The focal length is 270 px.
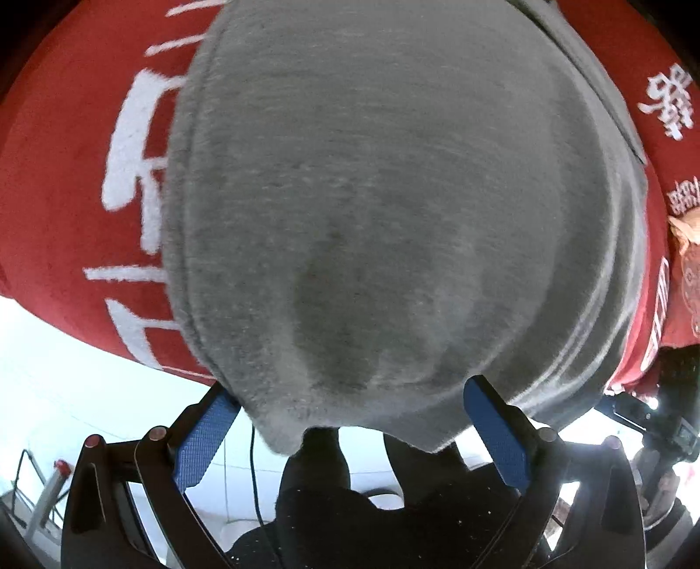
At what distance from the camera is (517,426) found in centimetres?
6.8

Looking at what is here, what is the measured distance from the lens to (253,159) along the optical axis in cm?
6.4

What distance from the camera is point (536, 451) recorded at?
0.187 ft

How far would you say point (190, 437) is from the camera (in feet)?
0.215

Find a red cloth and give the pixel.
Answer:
(66, 197)

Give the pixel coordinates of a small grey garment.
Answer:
[372,197]

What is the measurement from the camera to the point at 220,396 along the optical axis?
88 millimetres

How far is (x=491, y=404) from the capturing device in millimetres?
82

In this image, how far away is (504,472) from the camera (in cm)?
6.6

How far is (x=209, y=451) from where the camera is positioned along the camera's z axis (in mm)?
76
